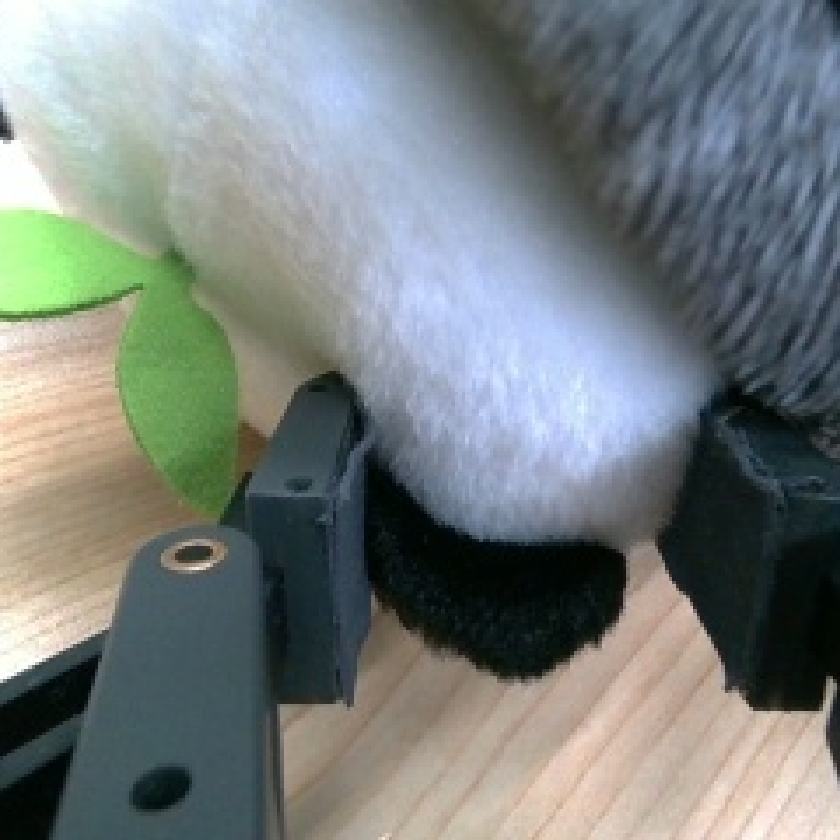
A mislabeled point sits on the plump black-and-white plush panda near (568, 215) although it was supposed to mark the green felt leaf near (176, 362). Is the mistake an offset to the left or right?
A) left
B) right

B) right

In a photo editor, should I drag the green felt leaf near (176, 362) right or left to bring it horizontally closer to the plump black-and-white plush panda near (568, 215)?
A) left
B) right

B) right

